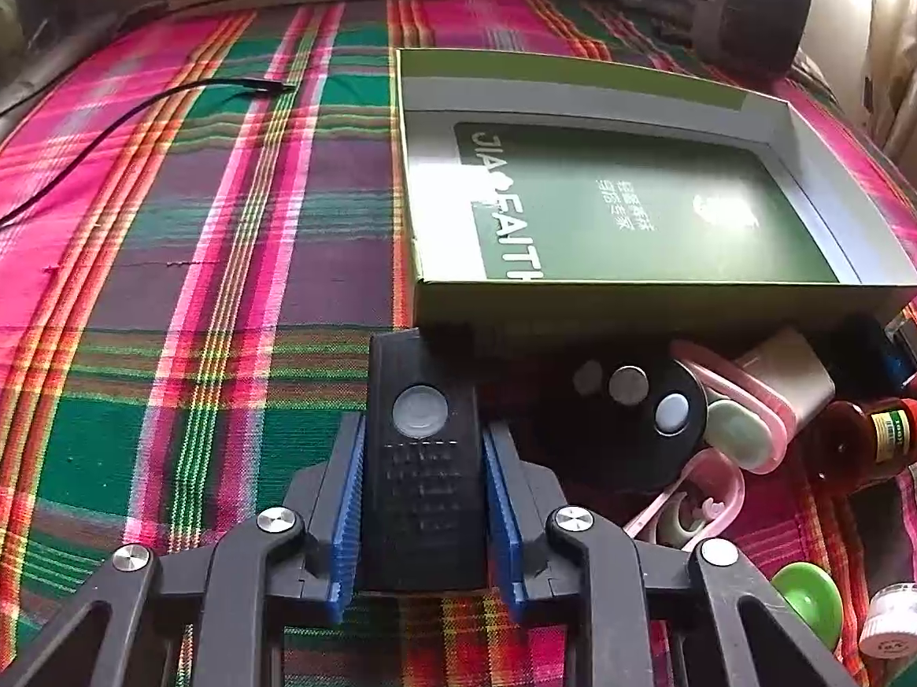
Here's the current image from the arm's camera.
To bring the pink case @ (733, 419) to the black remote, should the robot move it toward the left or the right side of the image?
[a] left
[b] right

[a]

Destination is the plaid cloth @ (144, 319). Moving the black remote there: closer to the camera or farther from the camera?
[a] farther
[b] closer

[a]

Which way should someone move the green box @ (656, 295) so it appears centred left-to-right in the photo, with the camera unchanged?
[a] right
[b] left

[b]

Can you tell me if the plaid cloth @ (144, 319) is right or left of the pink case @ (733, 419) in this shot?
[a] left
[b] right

[a]

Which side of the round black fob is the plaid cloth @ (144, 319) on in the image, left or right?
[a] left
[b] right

[a]

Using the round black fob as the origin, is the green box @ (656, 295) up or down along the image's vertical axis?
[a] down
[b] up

[b]

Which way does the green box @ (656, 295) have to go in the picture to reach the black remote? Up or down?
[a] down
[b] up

[a]

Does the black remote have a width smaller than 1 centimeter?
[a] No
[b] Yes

[a]

